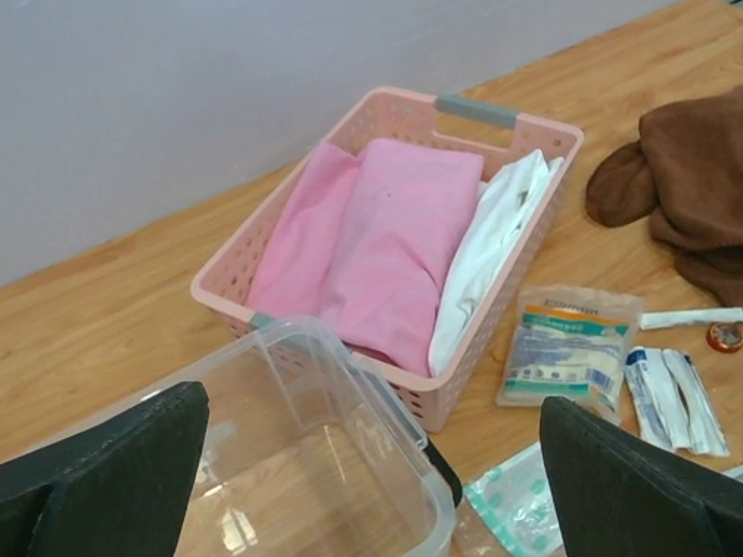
Compared with the jaws, the kit box @ [276, 488] is off to the left.
Counting only the direction the gripper points, the kit box @ [276, 488] is ahead of the jaw tips by 95 mm.
